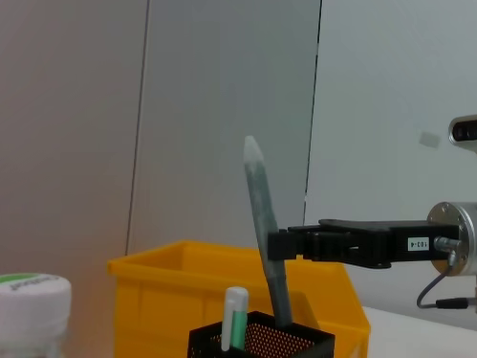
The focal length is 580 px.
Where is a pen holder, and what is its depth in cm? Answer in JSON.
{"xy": [296, 341], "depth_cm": 42.0}
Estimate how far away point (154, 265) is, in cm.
58.2
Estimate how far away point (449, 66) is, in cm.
89.4
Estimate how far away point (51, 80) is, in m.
0.519
